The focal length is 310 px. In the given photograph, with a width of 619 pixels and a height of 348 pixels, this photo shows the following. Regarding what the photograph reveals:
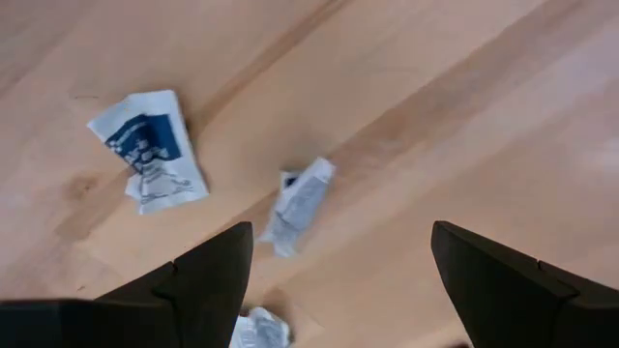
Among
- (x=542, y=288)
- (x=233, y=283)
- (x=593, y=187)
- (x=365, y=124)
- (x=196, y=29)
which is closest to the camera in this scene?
(x=542, y=288)

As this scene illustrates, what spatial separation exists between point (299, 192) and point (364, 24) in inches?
2.75

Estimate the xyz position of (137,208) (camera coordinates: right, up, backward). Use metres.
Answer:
(-0.078, -0.014, -0.140)

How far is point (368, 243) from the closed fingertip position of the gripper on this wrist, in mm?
54

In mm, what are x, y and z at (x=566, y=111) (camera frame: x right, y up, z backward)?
(109, 28, -132)

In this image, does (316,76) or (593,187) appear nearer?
(316,76)

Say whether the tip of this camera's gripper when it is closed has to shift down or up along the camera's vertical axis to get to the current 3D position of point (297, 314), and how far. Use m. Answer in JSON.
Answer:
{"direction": "down", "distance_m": 0.060}

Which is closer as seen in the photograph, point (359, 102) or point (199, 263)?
point (199, 263)

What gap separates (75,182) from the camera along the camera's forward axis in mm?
133

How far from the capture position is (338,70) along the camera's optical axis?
0.119m

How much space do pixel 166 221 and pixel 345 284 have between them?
9.7cm

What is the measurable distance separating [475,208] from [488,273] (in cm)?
8.5

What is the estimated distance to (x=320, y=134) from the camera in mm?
130

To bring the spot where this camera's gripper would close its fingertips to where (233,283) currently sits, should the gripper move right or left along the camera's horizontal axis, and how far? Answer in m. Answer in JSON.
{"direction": "left", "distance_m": 0.032}

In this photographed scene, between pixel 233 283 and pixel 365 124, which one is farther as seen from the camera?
pixel 365 124

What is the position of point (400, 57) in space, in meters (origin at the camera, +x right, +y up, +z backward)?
(0.034, 0.045, -0.118)

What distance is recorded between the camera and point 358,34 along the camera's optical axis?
113 millimetres

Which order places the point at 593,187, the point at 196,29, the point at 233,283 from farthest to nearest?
the point at 593,187, the point at 196,29, the point at 233,283

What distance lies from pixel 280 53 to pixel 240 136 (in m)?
0.037

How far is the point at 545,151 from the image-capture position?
0.462 ft

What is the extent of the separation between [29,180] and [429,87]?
6.73 inches

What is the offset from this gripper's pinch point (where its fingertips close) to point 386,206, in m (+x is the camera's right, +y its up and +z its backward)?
(0.025, 0.005, -0.039)

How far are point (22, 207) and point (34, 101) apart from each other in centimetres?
5.2

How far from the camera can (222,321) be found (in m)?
0.081

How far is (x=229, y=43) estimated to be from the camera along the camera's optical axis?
112mm

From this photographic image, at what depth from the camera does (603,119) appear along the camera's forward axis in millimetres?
135

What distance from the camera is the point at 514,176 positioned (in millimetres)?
146
